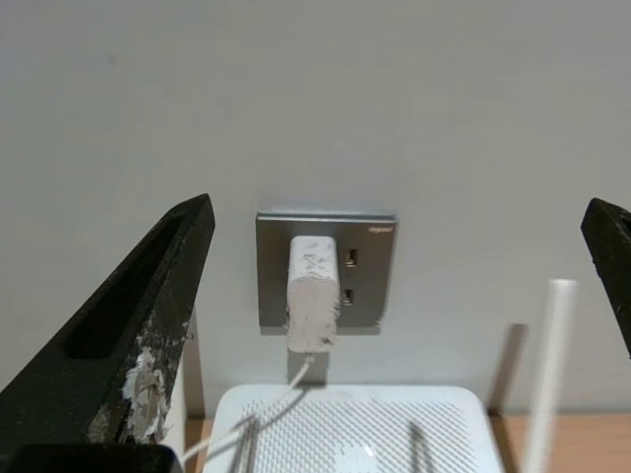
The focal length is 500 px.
Q: Now find how far the router at (x=358, y=433) is from point (x=408, y=289).
A: 129 millimeters
Q: Which of point (x=264, y=276) and the router at (x=358, y=433) is at the greater distance from the camera?
A: the router at (x=358, y=433)
Q: Would point (x=156, y=104) be more than 700 millimeters from the camera in this shot?
A: nope
Q: How far away does the white adapter at (x=312, y=295) sit from the point where this was shot?
A: 300 millimeters
